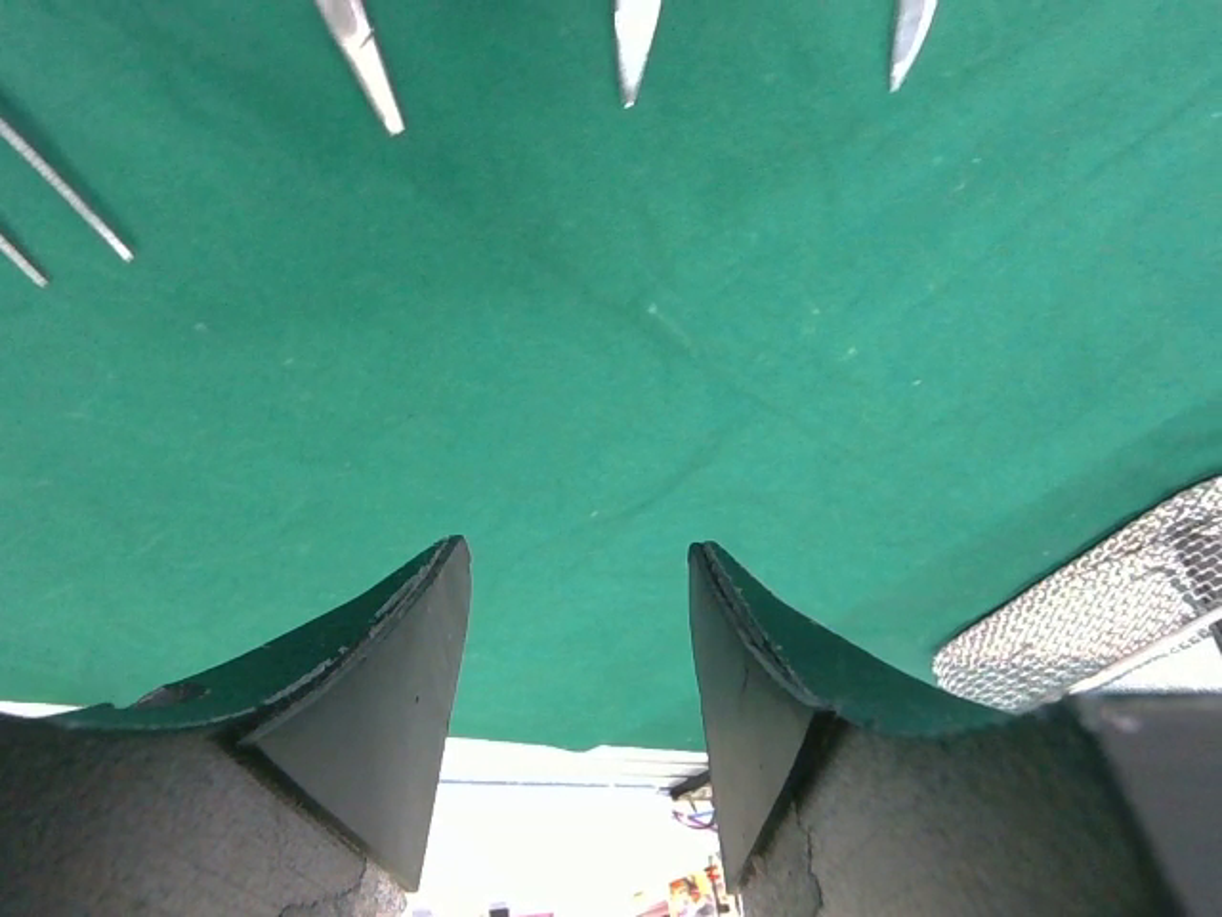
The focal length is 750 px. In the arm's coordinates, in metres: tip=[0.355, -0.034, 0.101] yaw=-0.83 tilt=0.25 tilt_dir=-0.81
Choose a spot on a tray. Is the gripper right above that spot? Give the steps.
Tray: at (1108, 612)
Going straight down, the gripper lands at: (514, 293)
Gap right in the image ≈ 0.316 m
Gap up in the image ≈ -0.261 m
Image right, in the arm's axes = (cos(yaw), sin(yaw)) = (cos(-0.83), sin(-0.83)) = (0.675, -0.738)
Image up, in the arm's axes = (-sin(yaw), cos(yaw)) = (0.738, 0.675)
Move = gap right × image right + gap up × image up = 0.316 × (0.675, -0.738) + (-0.261) × (0.738, 0.675) = (0.021, -0.409) m
Target = tip + move = (0.355, -0.034) + (0.021, -0.409) = (0.376, -0.443) m
Distance to move = √(0.021² + (-0.409)²) = 0.410 m
Lined up (within 0.02 m)? 0.410 ≥ 0.02, so no
